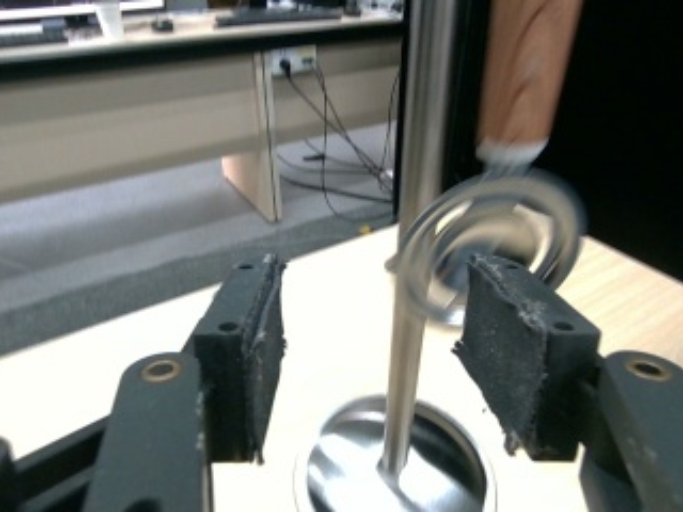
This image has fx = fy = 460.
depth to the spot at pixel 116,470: 0.05 m
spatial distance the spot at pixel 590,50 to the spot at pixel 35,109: 1.65 m
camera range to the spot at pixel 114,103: 1.63 m
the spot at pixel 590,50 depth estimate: 1.09 m
